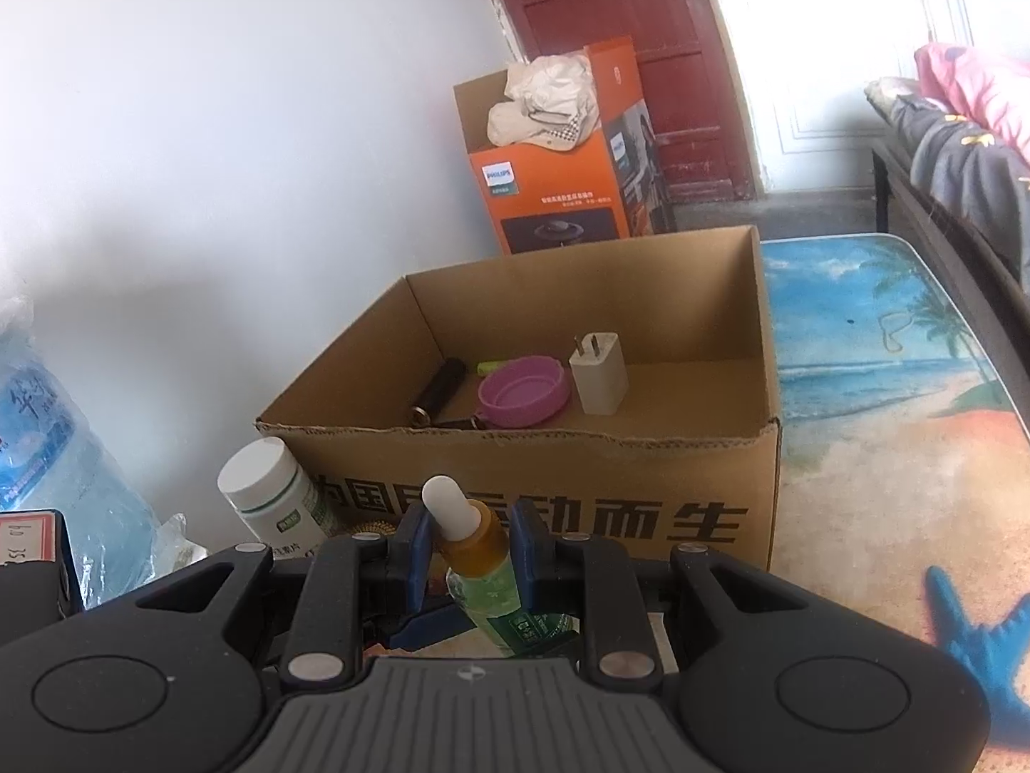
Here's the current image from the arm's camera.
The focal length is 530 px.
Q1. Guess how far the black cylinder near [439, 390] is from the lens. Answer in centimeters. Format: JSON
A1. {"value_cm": 46.6}

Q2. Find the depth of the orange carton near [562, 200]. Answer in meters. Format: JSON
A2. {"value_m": 1.327}

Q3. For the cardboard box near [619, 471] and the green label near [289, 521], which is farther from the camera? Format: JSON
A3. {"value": "green label"}

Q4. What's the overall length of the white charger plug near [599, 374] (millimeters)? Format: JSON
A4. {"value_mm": 62}

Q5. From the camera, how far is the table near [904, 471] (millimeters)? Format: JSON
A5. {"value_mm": 236}

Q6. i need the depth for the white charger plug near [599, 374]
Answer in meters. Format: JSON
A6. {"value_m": 0.362}

